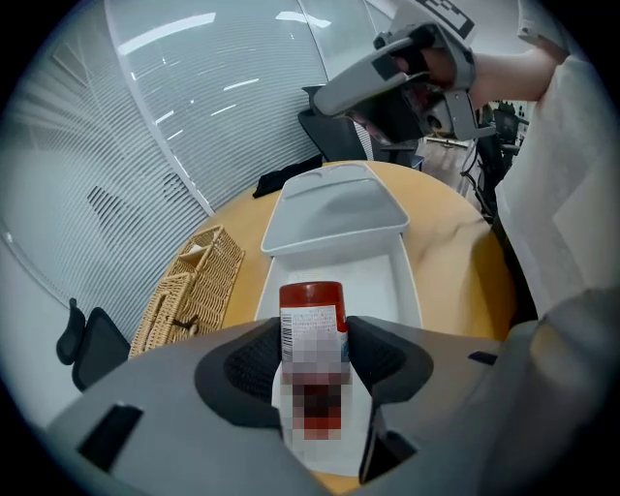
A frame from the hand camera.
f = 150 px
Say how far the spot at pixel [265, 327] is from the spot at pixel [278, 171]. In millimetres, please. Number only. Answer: 665
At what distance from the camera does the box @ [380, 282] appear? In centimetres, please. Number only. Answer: 18.1
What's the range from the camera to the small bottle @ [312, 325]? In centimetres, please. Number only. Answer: 7.6
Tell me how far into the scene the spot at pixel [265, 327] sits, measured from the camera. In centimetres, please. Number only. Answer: 7.4
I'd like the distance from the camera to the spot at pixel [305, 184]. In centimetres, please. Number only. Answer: 29.1
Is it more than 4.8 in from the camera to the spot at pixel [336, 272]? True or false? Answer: true
